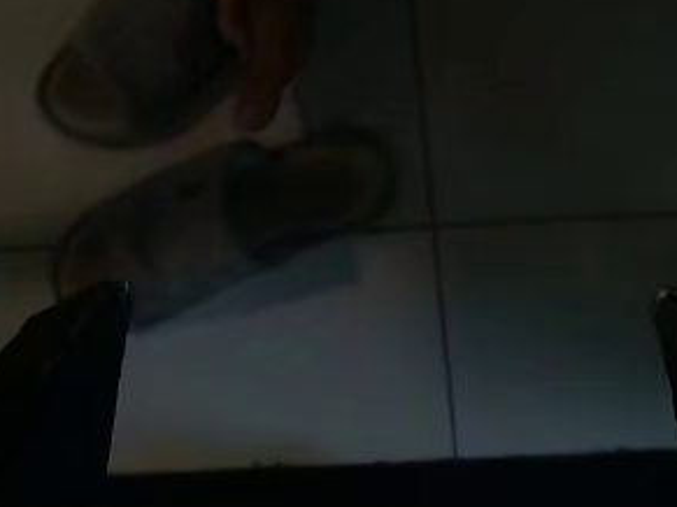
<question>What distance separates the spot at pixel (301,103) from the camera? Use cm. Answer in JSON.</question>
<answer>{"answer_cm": 74.7}</answer>
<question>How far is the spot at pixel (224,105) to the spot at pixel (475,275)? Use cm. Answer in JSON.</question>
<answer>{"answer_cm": 23.4}</answer>
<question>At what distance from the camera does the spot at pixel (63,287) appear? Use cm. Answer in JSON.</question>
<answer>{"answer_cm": 68.9}</answer>
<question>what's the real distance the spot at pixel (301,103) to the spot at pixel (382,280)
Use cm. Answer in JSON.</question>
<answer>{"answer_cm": 15.4}</answer>
